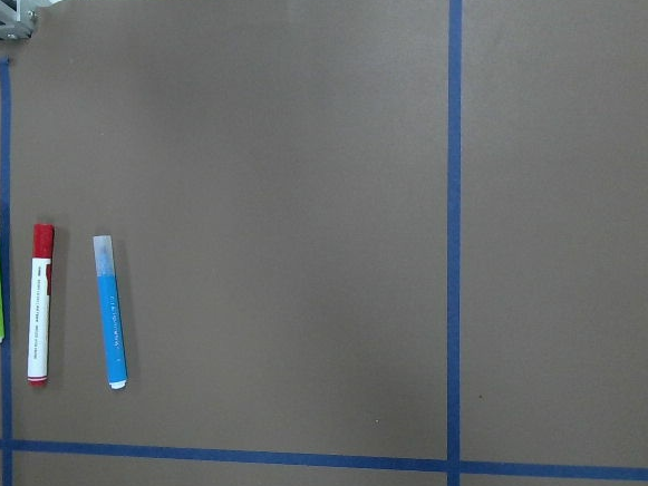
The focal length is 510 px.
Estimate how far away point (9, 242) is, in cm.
47.4
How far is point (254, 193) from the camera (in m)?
0.44
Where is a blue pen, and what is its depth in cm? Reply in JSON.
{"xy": [114, 343], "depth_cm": 44.6}
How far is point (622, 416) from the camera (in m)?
0.40
